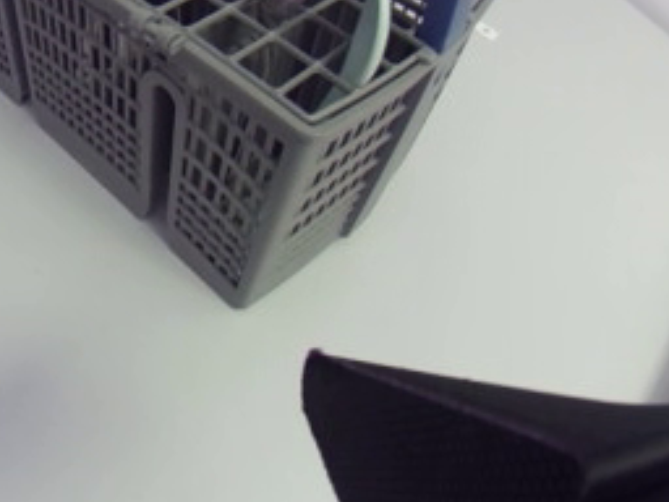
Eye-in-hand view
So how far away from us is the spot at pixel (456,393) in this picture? 2.8 in
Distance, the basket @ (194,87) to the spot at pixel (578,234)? 10.2 in
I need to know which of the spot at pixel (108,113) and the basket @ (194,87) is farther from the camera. the spot at pixel (108,113)
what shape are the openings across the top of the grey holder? they're roughly square.
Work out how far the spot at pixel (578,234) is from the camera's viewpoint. 13.4 in
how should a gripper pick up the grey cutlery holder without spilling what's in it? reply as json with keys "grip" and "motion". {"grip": "hold it firmly by a sturdy part such as the rim, clear of the things sticking out", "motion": "lift slowly and keep it upright"}
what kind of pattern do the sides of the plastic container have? they're covered in rows of small slots, like a grid.
